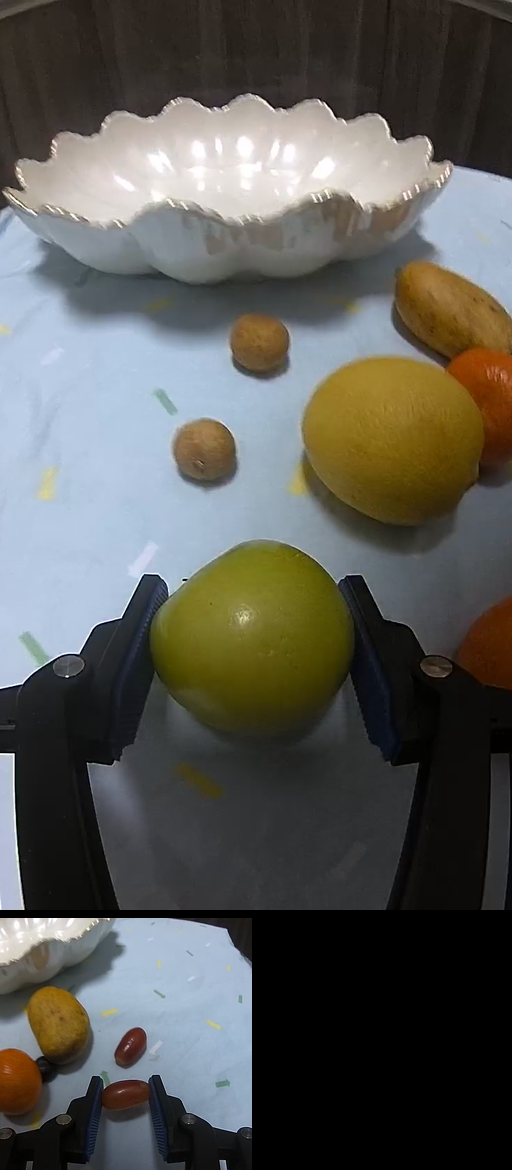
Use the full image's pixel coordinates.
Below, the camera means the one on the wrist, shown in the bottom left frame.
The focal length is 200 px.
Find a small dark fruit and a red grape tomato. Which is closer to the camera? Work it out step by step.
Small dark fruit: pixel (44, 1064), depth: about 14.0 cm
Red grape tomato: pixel (126, 1095), depth: about 10.9 cm
Depths: 10.9 < 14.0
Closer to the camera: red grape tomato
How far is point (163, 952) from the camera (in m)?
0.267
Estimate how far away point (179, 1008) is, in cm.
19.1
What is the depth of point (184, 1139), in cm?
6.6
